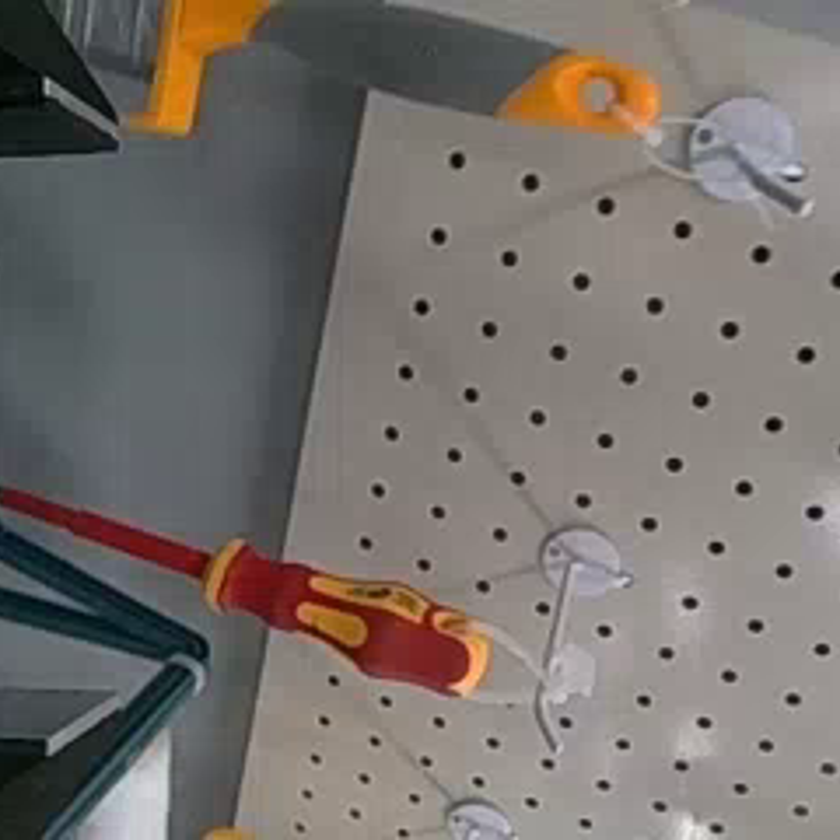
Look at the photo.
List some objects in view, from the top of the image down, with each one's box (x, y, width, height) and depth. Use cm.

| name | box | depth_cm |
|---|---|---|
| orange grey handled tool | [130, 0, 532, 136] | 20.4 |
| metal pegboard hook | [690, 98, 126, 119] | 25.5 |
| metal pegboard hook | [532, 528, 102, 224] | 32.6 |

